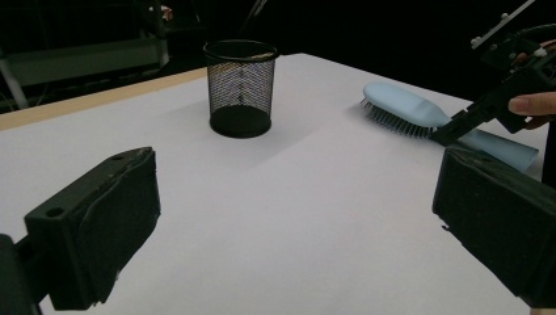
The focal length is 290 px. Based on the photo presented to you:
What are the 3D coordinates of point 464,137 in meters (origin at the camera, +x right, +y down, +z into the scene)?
(0.250, -0.028, 0.378)

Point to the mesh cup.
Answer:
(239, 85)

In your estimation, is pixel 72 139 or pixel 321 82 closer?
pixel 72 139

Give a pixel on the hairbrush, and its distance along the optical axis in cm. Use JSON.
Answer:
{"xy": [401, 106], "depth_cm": 39.2}

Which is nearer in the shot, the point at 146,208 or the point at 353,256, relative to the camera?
the point at 146,208

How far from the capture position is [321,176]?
1.011 ft

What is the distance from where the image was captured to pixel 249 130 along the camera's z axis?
0.355m

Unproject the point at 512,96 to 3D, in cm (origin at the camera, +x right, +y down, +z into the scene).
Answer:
(25.0, -6.5, 30.1)

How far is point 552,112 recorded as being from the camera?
0.914ft

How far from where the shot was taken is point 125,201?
7.7 centimetres

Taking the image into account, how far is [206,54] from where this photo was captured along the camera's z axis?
0.315 meters

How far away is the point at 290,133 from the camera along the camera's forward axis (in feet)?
1.243

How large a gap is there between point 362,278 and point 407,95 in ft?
0.981

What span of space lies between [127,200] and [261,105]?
279mm

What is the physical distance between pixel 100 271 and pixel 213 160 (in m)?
0.252

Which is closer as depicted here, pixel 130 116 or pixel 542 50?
pixel 542 50

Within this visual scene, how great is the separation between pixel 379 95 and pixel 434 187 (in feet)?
0.531

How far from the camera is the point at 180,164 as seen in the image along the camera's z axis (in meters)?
0.306

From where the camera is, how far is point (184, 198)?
0.264 m
